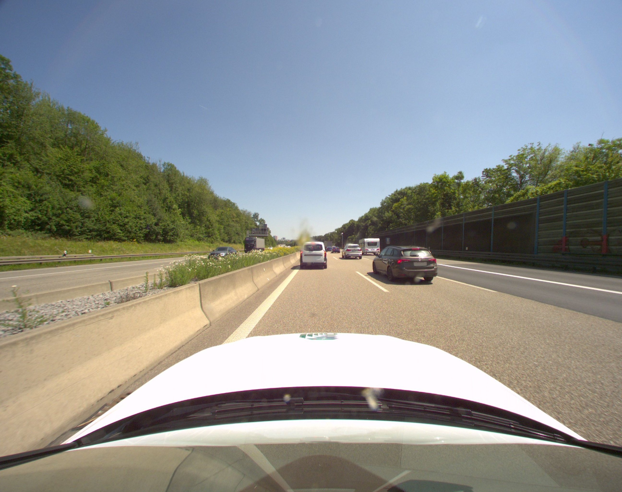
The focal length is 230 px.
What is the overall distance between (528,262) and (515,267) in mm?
2788

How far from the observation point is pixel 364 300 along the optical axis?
6.41 metres

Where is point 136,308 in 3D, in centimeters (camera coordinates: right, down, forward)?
(-228, 80, 296)

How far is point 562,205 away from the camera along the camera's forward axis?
48.5 feet

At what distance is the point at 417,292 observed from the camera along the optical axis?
286 inches

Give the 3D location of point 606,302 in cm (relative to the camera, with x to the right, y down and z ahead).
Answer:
(740, 145, 592)

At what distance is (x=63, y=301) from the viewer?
12.5 ft

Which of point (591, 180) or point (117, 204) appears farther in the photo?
point (117, 204)

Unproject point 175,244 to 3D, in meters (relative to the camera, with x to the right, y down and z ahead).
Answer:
(-27.99, -0.09, 46.45)

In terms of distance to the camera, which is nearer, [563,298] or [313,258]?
[563,298]

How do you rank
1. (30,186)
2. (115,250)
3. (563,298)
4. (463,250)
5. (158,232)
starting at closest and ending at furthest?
(563,298), (463,250), (30,186), (115,250), (158,232)

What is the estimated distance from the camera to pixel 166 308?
138 inches

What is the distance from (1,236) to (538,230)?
45286 millimetres

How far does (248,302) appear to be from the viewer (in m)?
6.24

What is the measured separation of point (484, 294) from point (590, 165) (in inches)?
727

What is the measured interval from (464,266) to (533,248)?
5.47 metres

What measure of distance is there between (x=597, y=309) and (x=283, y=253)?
15.3 meters

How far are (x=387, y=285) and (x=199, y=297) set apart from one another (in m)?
6.59

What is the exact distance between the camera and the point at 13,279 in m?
11.8

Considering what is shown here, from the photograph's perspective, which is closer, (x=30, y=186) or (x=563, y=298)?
(x=563, y=298)

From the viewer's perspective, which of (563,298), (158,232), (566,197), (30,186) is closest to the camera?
(563,298)

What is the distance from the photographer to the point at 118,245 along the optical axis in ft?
105

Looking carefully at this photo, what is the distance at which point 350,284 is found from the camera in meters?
8.98
